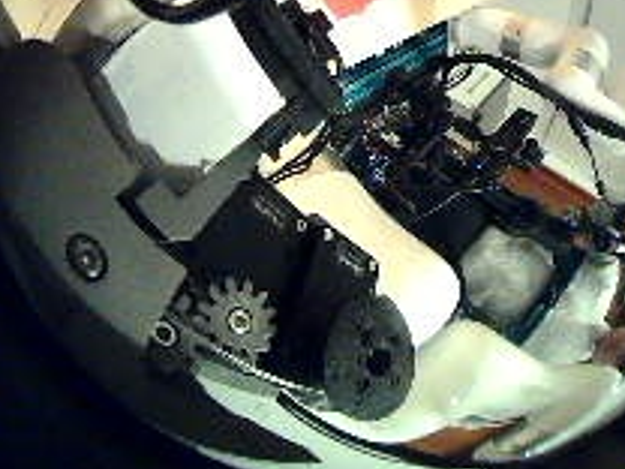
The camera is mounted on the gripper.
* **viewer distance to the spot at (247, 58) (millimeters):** 197
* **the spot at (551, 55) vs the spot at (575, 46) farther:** spot at (551, 55)
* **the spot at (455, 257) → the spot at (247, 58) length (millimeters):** 664
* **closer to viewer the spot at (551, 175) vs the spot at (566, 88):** spot at (566, 88)
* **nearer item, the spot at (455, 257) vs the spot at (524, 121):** spot at (524, 121)
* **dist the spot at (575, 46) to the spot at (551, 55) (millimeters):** 47
